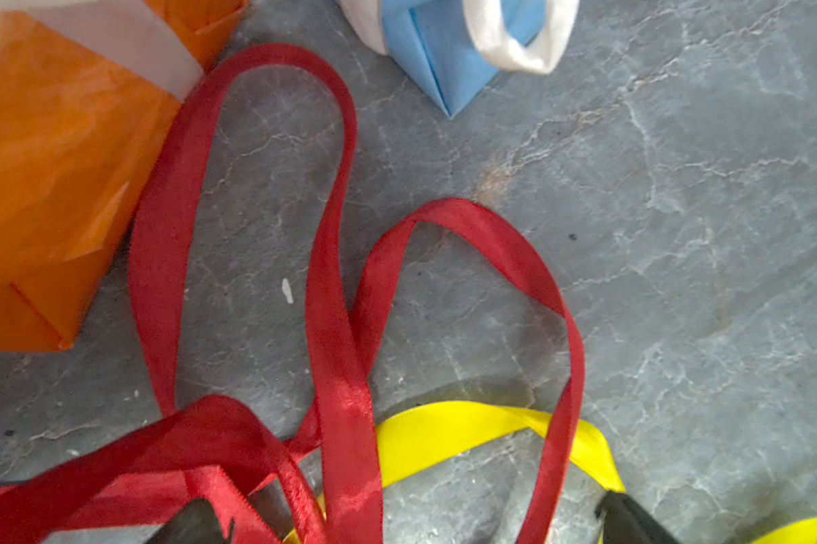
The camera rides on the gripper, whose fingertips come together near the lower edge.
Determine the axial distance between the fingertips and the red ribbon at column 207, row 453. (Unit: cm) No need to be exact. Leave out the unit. 5
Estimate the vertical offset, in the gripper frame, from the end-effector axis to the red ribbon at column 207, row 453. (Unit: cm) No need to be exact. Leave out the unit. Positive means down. 4
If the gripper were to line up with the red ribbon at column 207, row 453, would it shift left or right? left
